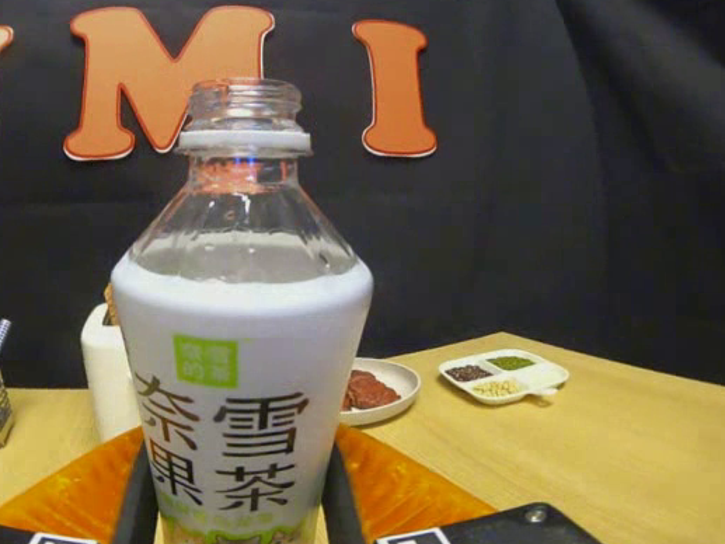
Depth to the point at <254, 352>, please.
8.3 cm.
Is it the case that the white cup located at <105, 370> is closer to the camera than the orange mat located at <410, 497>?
No.
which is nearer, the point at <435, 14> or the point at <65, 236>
The point at <65, 236>.
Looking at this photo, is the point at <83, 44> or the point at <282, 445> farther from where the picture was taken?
The point at <83, 44>.
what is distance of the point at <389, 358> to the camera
75.1 cm.
